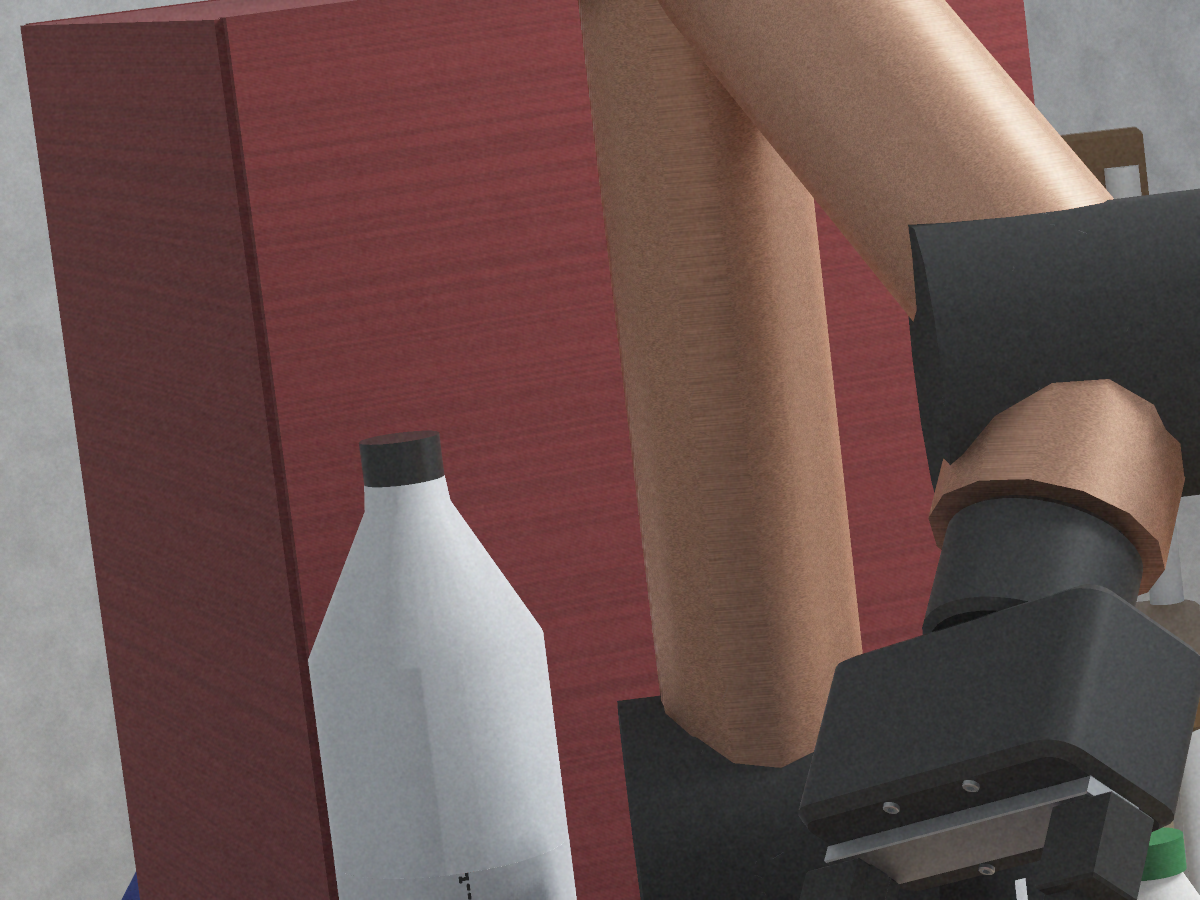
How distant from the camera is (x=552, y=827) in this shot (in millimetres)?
1648

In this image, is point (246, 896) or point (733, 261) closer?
point (733, 261)

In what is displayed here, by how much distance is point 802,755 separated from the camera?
5.103ft

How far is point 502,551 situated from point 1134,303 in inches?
16.95

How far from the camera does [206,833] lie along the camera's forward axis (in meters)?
1.90

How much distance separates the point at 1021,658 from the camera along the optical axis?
4.248 feet

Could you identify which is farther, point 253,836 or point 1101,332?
point 253,836

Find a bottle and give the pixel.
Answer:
(434,704)

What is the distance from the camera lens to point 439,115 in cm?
170.2

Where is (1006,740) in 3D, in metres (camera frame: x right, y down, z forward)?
(0.116, 0.083, 1.280)

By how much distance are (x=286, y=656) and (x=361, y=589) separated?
99mm

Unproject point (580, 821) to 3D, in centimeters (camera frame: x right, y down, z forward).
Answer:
(-0.8, 14.5, 174.5)

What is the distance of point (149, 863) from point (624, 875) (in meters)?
0.34

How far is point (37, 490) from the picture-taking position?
14.092ft

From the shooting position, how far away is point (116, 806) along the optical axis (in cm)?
436.2

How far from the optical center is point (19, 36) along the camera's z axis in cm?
427.0

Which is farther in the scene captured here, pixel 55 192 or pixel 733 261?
pixel 55 192

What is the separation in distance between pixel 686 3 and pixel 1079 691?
0.31 metres
